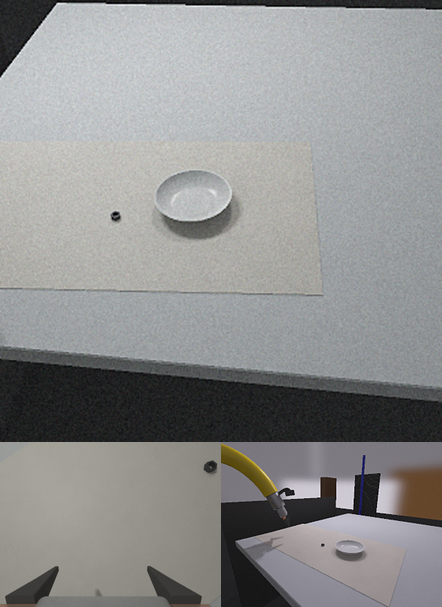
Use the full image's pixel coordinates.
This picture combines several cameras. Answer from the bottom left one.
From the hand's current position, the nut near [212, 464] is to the right.
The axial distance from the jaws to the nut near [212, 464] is 10.6 centimeters.
